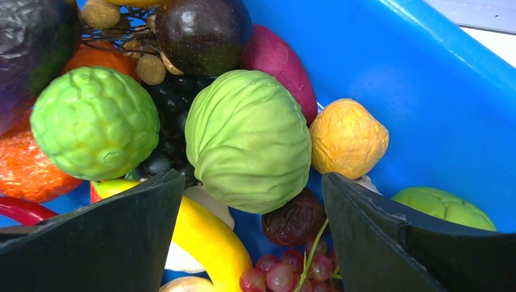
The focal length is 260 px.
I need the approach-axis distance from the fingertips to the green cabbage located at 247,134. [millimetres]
16
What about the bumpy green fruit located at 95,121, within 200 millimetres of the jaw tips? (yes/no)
yes
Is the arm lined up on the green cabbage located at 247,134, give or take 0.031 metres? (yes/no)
yes
